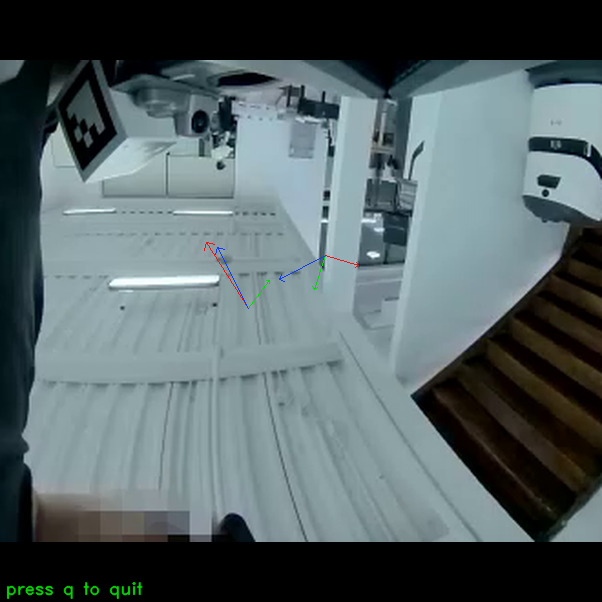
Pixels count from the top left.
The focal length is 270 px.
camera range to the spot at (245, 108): 5.44 m
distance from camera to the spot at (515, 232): 1.54 m
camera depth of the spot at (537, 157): 1.07 m
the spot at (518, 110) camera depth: 1.07 m
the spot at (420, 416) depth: 1.62 m
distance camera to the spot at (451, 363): 1.84 m
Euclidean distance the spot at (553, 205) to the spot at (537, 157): 0.33 m
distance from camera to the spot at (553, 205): 1.05 m
